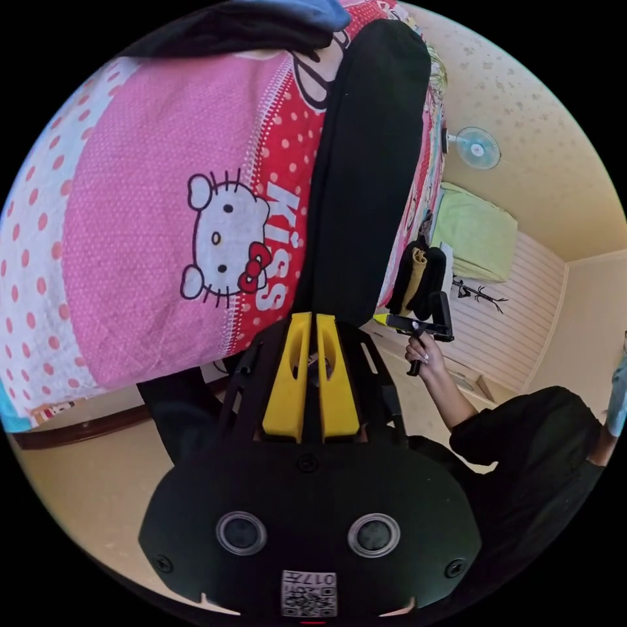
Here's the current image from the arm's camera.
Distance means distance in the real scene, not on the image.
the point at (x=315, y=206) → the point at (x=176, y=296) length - 0.16 m
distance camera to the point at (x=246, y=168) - 0.11 m
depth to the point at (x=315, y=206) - 0.17 m
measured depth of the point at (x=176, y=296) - 0.11 m
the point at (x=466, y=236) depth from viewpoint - 1.73 m
